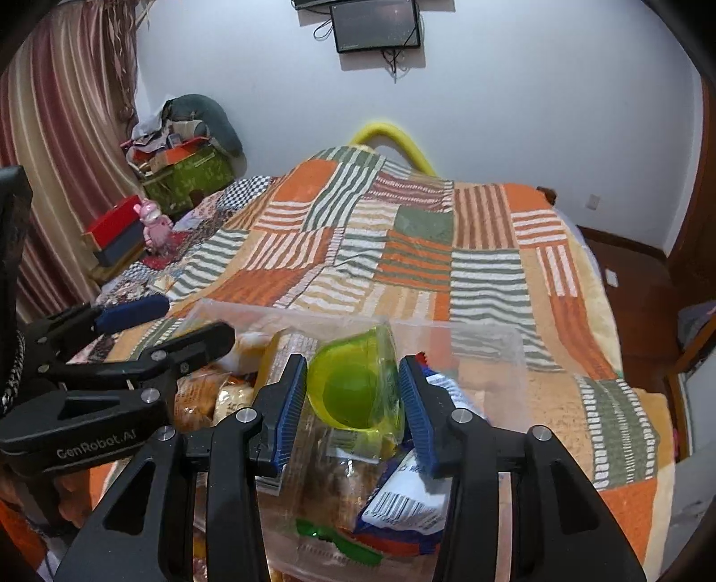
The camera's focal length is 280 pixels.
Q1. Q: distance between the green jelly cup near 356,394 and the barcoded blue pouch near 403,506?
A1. 49 millimetres

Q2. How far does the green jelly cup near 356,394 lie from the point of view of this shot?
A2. 104 millimetres

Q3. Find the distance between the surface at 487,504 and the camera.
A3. 42 millimetres

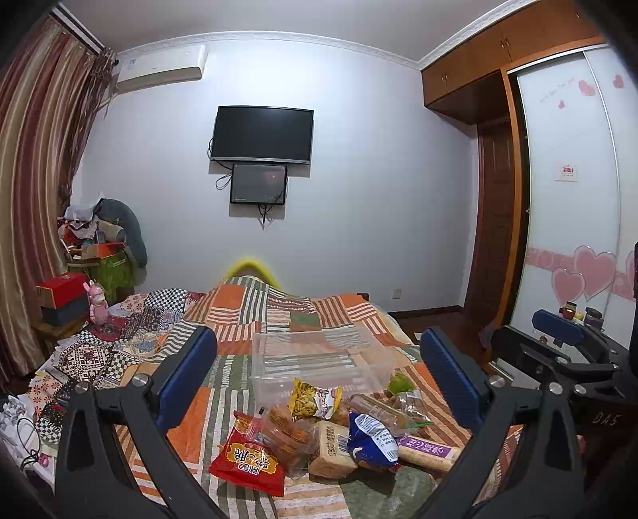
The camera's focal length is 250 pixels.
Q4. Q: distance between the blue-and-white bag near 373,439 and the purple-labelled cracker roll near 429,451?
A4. 87 millimetres

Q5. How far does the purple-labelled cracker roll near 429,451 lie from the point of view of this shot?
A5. 219 millimetres

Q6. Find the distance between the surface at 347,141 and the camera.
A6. 1760 millimetres

